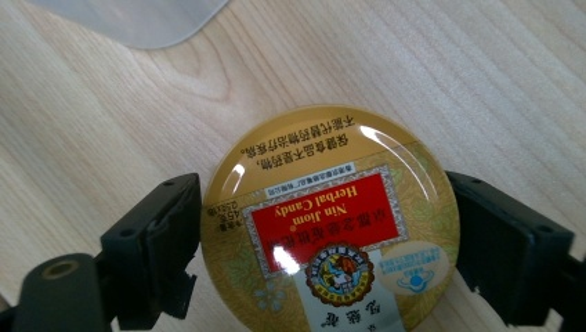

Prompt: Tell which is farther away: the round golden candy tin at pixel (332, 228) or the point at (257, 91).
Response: The point at (257, 91).

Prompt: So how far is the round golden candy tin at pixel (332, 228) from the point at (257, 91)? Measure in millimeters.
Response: About 56 millimeters.

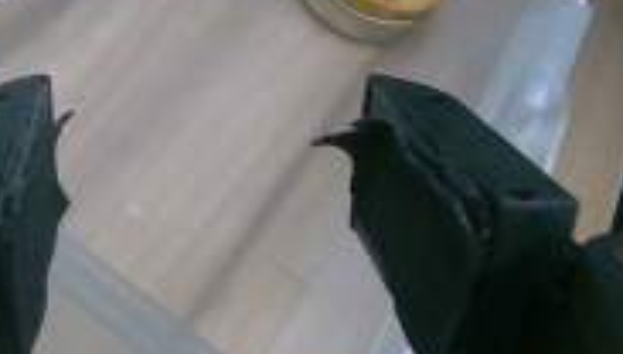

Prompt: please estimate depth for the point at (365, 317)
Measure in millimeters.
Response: About 285 millimeters.

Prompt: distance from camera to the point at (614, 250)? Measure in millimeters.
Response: About 81 millimeters.

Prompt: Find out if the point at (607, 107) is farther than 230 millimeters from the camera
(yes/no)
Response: Yes.

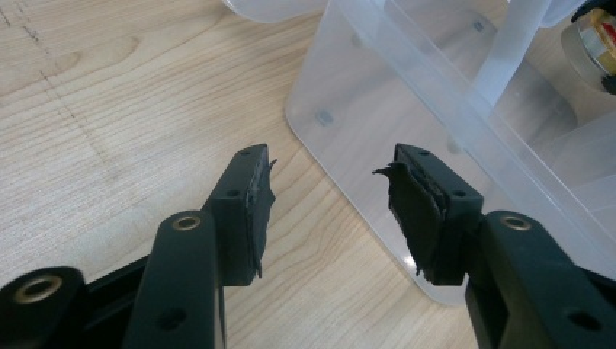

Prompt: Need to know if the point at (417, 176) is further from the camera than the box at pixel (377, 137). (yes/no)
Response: No.

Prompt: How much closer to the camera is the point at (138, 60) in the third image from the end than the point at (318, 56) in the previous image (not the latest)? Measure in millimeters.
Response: 243 millimeters.

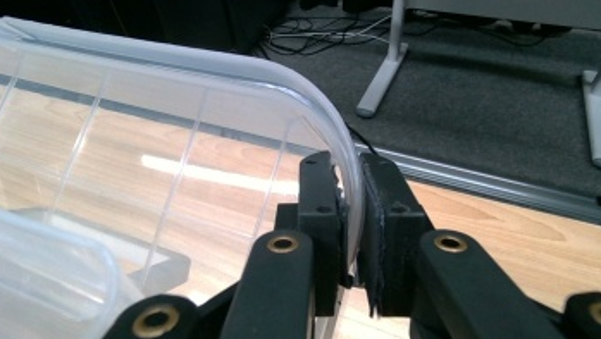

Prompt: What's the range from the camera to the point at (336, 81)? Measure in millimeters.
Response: About 1515 millimeters.

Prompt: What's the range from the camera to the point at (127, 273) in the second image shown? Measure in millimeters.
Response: About 252 millimeters.

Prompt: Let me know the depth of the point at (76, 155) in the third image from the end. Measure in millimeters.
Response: About 268 millimeters.

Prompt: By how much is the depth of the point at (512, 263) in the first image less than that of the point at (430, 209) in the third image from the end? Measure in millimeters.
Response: 30 millimeters.

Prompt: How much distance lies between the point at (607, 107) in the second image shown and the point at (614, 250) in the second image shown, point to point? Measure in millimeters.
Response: About 355 millimeters.

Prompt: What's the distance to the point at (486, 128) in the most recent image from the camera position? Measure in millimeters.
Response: About 1274 millimeters.

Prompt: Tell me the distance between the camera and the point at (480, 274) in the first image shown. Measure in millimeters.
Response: About 74 millimeters.

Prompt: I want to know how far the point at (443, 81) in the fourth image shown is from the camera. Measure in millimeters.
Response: About 1465 millimeters.

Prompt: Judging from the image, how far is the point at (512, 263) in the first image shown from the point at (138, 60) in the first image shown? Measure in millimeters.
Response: About 124 millimeters.

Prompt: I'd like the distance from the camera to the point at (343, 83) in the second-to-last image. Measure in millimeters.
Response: About 154 millimeters.

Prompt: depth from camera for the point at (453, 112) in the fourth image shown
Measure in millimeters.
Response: About 1339 millimeters.

